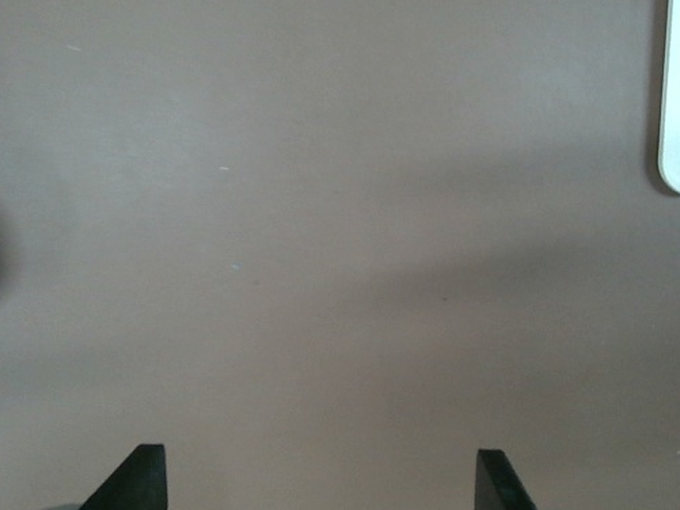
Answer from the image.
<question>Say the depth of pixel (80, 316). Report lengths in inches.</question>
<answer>18.5 in</answer>
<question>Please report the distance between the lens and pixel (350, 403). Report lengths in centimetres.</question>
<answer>49.4 cm</answer>
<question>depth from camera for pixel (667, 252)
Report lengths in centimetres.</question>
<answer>47.9 cm</answer>
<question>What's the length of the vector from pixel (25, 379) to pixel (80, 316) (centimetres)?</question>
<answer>8.1 cm</answer>
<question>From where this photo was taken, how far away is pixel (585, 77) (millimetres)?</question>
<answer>449 mm</answer>
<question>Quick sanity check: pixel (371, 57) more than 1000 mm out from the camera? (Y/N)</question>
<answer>N</answer>
